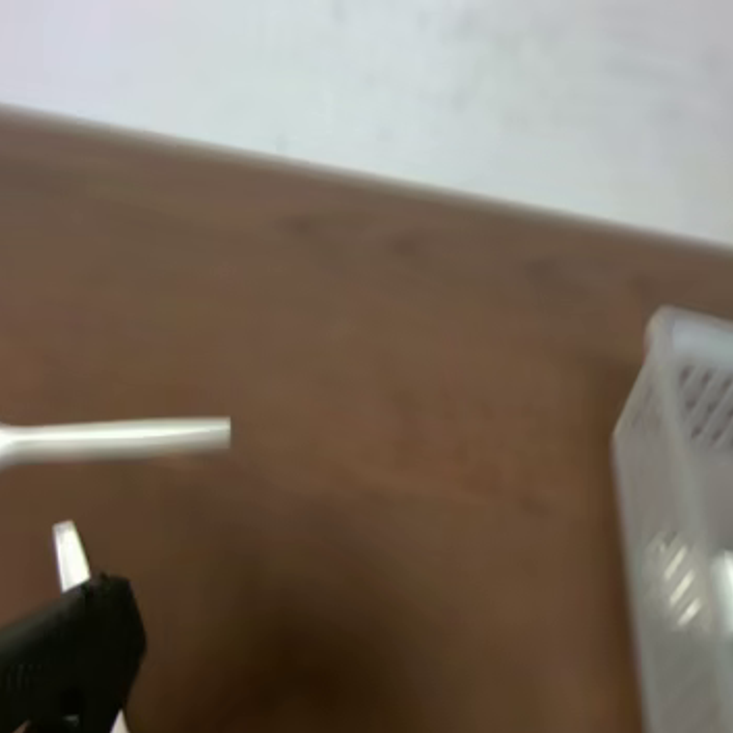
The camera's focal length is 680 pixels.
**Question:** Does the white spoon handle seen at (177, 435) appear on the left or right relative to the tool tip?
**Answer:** Left

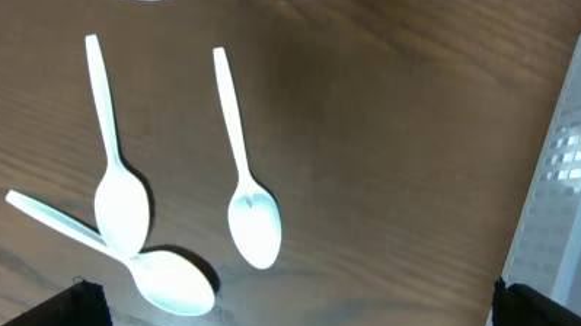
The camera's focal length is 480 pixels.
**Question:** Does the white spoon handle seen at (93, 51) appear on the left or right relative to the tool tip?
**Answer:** Left

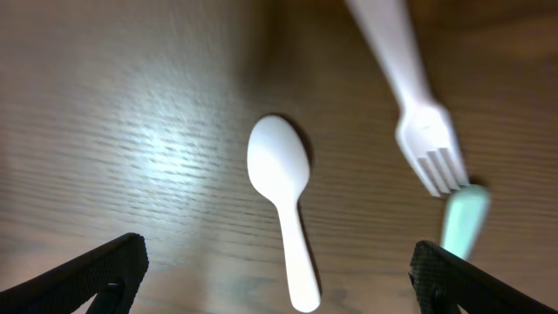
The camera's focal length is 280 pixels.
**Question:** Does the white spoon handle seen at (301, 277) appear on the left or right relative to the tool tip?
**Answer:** Right

